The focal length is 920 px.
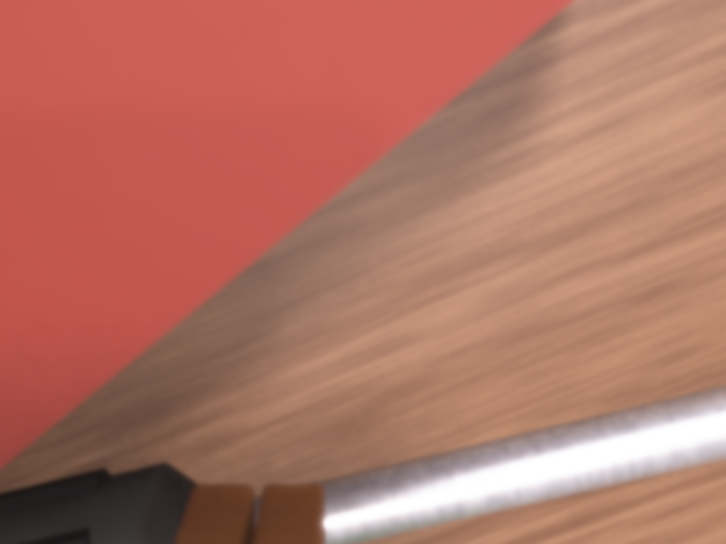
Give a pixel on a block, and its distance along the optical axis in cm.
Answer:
(34,159), 7.2 cm

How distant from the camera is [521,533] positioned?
13.1cm

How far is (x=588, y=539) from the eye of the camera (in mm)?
131

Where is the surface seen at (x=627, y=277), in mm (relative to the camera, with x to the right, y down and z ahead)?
(35, 1, 121)

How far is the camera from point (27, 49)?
70 mm

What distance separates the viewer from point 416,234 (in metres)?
0.12

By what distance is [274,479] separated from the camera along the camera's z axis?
12.9 centimetres

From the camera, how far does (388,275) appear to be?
121 millimetres

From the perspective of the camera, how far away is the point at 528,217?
0.391 feet

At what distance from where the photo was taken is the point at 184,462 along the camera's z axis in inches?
5.07

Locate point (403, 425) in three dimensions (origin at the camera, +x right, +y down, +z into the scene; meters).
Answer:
(0.005, 0.021, 0.127)
